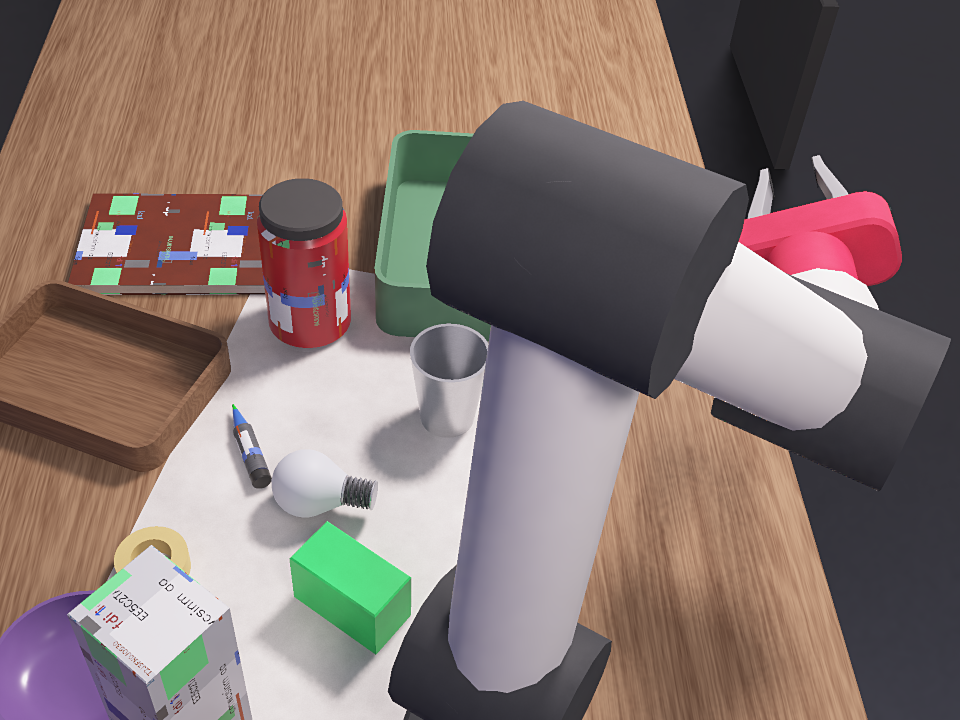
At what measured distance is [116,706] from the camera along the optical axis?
725 mm

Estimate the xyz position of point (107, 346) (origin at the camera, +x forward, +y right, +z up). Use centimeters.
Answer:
(107.9, -35.3, 1.3)

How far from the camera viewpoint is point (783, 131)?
283.5 centimetres

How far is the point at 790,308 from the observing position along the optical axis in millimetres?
568

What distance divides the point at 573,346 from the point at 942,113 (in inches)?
117.93

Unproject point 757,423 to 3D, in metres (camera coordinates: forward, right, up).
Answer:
(0.674, 0.164, -0.038)

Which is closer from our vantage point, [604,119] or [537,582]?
[537,582]

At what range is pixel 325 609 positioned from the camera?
0.88m

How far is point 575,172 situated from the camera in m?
0.46

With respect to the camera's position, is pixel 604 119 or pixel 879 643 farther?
pixel 879 643

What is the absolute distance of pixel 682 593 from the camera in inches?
36.57

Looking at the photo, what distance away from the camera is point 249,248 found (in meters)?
1.17

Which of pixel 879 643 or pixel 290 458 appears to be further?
pixel 879 643

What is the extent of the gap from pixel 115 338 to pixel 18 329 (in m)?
0.09

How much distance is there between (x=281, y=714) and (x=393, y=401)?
31.7 centimetres

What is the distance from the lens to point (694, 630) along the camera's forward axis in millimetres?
906

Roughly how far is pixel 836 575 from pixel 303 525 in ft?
4.58
